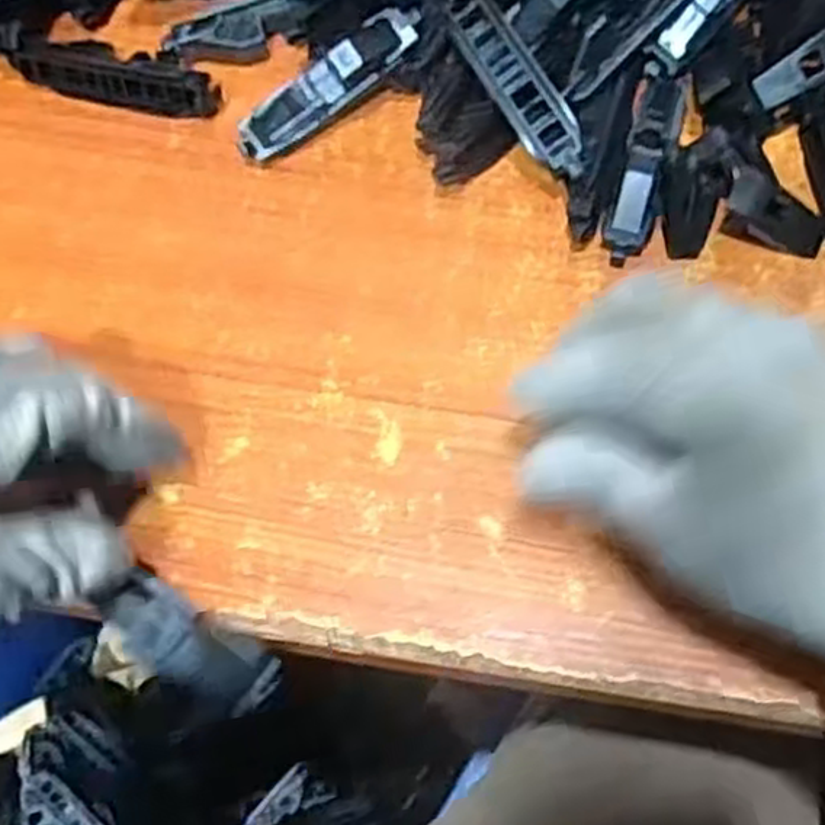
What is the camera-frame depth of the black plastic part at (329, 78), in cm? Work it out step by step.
Opposite edges: (241, 152), (421, 20)
Real size across the line of sight ≈ 8.4 cm
Size in pixels = √((421 - 241)² + (152 - 20)²) = 223 px
Focal length ≈ 1020 px
Distance from the camera = focal length · real size / size in pixels = 1020 · 8.4 / 223 = 38.4 cm
